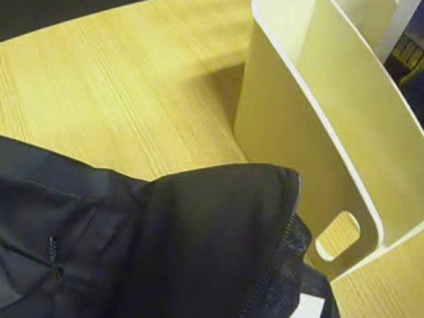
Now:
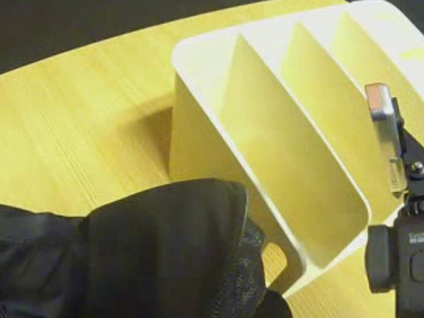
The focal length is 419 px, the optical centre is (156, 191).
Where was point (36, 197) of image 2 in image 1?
[92, 148]
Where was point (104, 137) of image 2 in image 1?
[167, 91]
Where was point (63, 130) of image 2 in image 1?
[125, 82]
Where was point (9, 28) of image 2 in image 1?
out of view
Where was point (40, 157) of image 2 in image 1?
[99, 107]
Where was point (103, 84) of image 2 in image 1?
[168, 39]
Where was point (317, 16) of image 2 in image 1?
out of view
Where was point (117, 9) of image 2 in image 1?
out of view
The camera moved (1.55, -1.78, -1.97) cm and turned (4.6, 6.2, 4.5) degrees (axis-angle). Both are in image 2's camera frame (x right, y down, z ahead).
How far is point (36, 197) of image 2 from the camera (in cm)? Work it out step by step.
In image 1: (92, 148)
Lens distortion: too large to triangulate
Depth by eye ≈ 46.8 cm
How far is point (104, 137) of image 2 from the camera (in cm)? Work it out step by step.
In image 1: (167, 91)
Lens distortion: too large to triangulate
Depth by eye ≈ 52.0 cm
